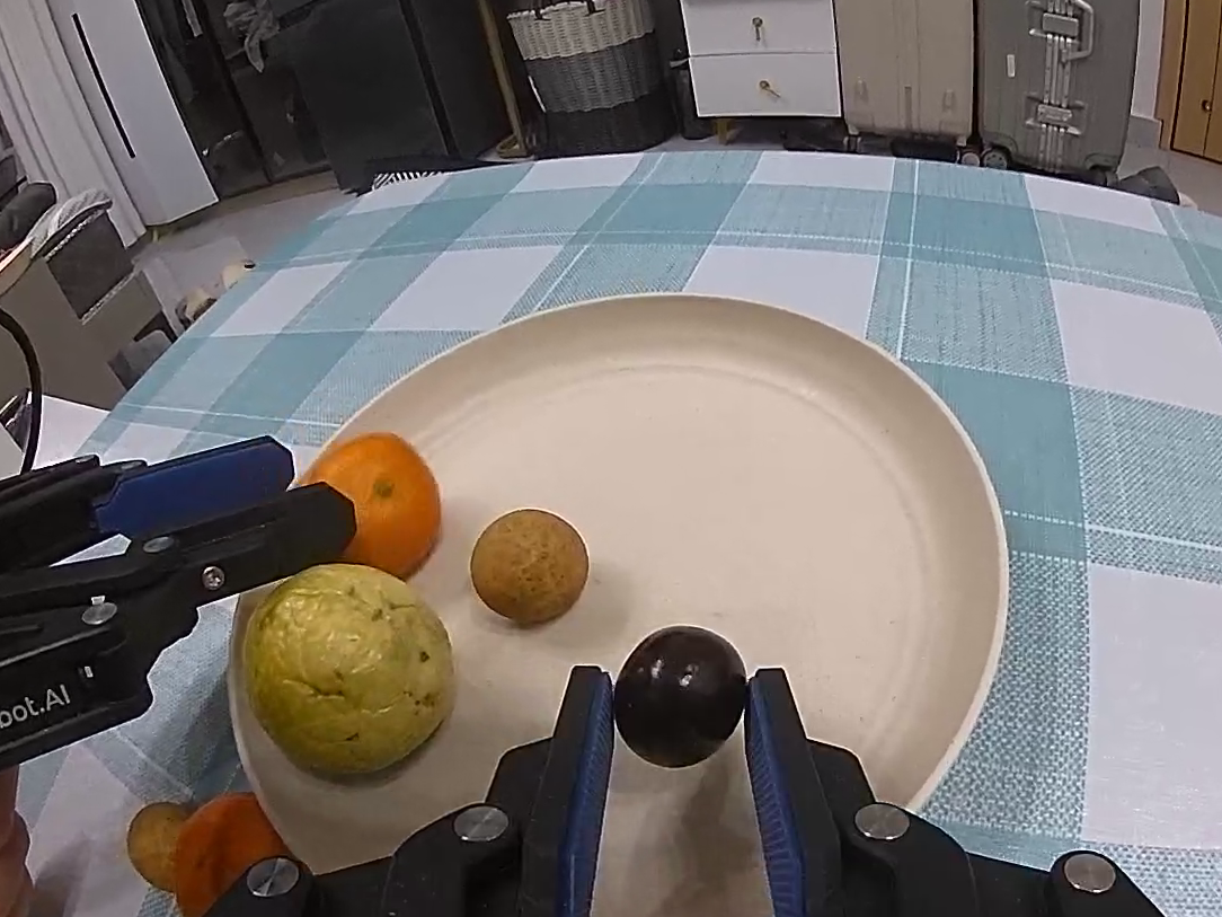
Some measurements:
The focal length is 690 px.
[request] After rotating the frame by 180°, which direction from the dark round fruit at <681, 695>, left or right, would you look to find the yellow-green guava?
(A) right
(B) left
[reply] A
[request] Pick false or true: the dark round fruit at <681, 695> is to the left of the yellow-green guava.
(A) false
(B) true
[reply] A
